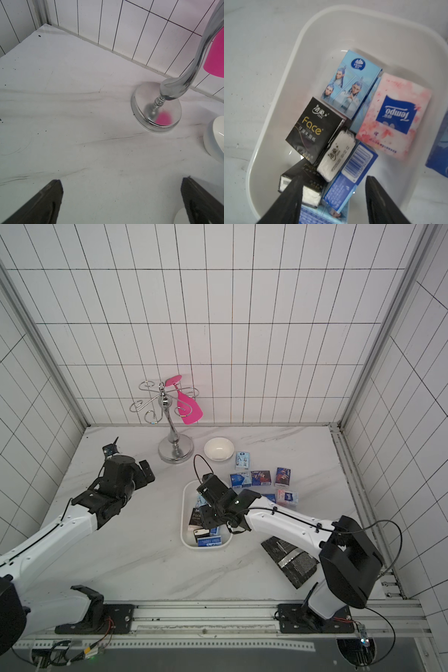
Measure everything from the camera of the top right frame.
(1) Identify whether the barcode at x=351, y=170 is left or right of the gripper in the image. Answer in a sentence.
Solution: To bring the tool in line with the barcode at x=351, y=170, nudge it right.
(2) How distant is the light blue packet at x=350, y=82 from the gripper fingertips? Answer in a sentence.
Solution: Right now, the light blue packet at x=350, y=82 is 11.0 cm from the gripper tips.
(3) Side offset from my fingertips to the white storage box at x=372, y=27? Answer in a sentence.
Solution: Compared with the fingertips, the white storage box at x=372, y=27 sits off to the side by 4.2 cm right.
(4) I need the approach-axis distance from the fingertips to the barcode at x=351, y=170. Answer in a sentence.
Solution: The remaining forward travel before the fingers are even with the barcode at x=351, y=170 is 3.1 cm.
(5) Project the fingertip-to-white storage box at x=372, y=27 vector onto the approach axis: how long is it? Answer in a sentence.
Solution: Counting only the direction the gripper points, the white storage box at x=372, y=27 is ahead of the jaw tips by 10.3 cm.
